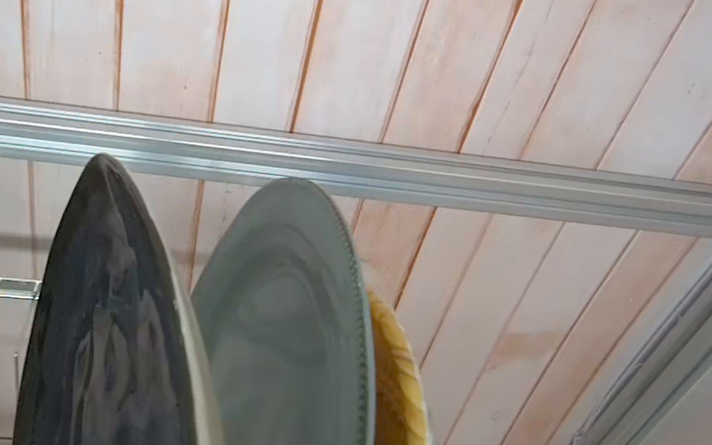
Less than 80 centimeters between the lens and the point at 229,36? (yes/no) Yes.
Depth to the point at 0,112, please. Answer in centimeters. 36.8 centimeters.
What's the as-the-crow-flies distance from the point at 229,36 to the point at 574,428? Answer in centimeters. 59.4 centimeters.
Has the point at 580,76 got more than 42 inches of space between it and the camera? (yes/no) No.
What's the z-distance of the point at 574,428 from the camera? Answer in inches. 29.9 inches.
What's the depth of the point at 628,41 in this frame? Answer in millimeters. 486 millimeters.
